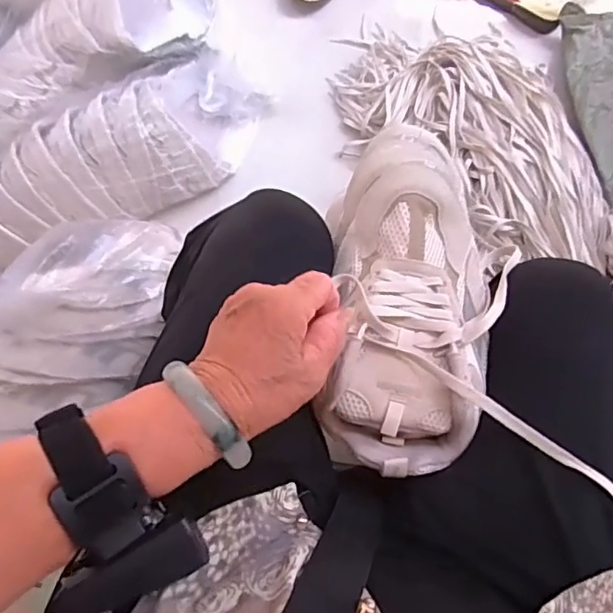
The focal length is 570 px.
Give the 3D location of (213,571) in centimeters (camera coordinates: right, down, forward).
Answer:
(-5.1, 14.5, 31.4)

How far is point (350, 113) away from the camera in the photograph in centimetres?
88.6

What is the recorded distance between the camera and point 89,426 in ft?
0.894

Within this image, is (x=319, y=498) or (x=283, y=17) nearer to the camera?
(x=319, y=498)

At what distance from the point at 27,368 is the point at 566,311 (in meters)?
0.569

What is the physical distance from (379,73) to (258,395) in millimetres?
739

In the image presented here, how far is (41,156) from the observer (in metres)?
0.728

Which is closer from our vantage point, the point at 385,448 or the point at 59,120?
the point at 385,448

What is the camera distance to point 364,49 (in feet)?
3.052

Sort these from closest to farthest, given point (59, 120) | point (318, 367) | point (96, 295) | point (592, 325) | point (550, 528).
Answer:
point (318, 367) < point (550, 528) < point (592, 325) < point (96, 295) < point (59, 120)

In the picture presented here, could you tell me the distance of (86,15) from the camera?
0.748 metres

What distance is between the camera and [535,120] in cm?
79.9

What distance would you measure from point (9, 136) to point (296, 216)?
1.627ft

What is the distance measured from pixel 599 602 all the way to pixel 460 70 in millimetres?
714

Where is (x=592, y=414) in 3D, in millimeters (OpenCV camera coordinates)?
(225, 85, 439)

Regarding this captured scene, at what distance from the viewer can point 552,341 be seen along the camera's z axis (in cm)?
48.5

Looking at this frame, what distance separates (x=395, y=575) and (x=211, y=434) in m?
0.131

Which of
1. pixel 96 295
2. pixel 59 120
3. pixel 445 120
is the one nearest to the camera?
pixel 96 295

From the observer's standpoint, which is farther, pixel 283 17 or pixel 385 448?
pixel 283 17

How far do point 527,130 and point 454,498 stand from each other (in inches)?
23.24

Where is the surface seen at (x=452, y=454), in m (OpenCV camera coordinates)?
(0.103, 0.104, 0.397)

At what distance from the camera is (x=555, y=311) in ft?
1.602

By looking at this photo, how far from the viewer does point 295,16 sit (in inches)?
37.48
